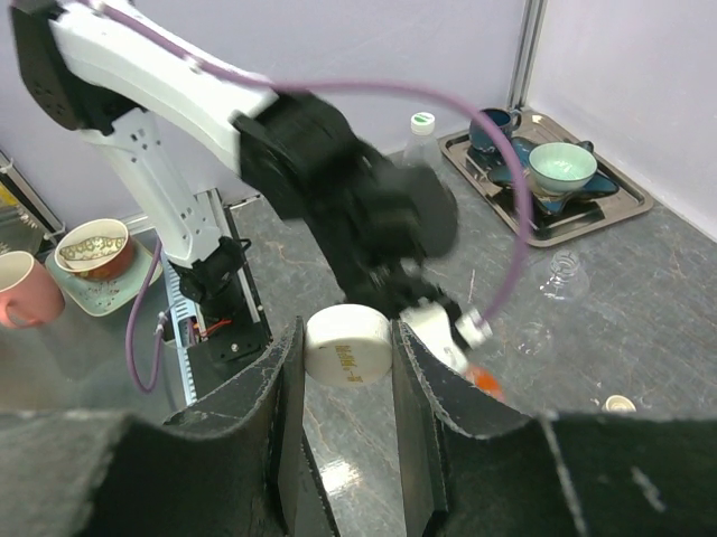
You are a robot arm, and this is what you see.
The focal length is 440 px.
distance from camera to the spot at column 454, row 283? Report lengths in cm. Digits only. 68.8
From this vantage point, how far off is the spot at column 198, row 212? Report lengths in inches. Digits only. 21.1
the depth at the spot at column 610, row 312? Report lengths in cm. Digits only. 62.8
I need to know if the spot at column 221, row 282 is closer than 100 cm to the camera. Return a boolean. true
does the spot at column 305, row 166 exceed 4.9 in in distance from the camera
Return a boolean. true
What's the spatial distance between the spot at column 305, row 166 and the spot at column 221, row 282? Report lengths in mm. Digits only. 333
